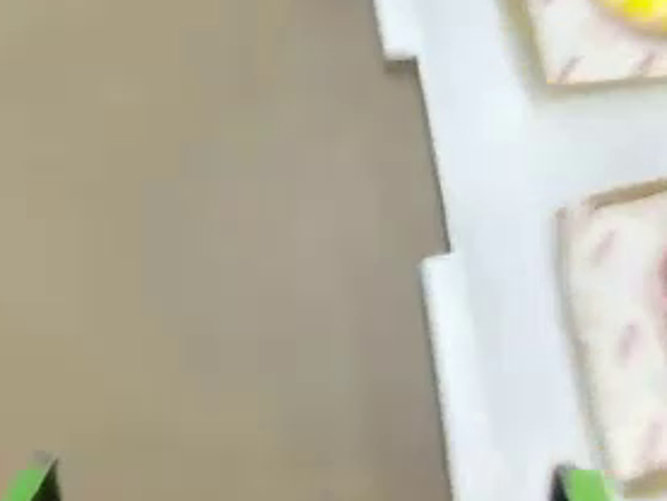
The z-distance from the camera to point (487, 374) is 39.9 centimeters.
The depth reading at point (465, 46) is 43.0 centimeters.
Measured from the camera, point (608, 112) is 42.1 centimeters away.
